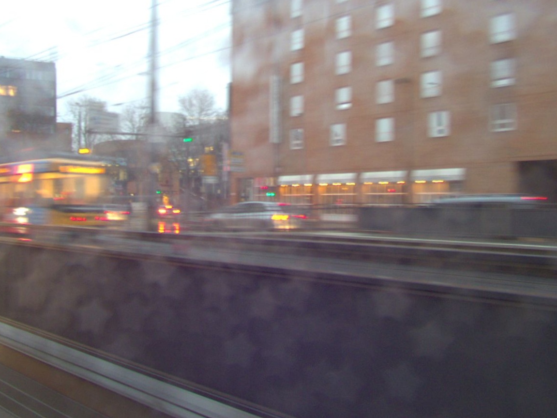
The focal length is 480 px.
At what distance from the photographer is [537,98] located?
1220 inches

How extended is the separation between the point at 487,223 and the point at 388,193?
24.4 m

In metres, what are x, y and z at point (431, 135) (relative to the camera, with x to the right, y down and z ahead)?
(10.46, -4.96, 34.79)

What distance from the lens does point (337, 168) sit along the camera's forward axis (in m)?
38.9

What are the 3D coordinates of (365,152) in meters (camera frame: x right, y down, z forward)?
(6.46, -4.17, 37.60)

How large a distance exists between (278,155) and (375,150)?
8897 mm

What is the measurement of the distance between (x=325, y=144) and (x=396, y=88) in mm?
6849

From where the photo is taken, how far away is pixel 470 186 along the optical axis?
109ft

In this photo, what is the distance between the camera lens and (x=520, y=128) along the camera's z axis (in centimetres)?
3150

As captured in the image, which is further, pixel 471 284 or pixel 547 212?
pixel 547 212

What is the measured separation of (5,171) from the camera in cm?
1834

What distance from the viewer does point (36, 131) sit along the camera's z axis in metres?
67.4

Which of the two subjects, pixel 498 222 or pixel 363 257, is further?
pixel 498 222

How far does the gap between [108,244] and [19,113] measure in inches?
2448

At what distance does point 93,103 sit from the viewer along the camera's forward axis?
25.2 meters

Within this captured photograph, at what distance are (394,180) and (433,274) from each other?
2608 centimetres

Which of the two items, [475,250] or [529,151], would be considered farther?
[529,151]

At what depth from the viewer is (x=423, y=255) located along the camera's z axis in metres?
11.4

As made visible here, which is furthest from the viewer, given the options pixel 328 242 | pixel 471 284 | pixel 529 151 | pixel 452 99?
pixel 452 99

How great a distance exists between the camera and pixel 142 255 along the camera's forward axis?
1267 cm

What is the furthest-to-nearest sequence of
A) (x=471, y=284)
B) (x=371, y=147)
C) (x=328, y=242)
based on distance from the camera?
(x=371, y=147), (x=328, y=242), (x=471, y=284)

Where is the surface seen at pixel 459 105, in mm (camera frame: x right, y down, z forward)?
(11867, -6694, 33524)

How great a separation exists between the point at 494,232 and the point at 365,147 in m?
24.1
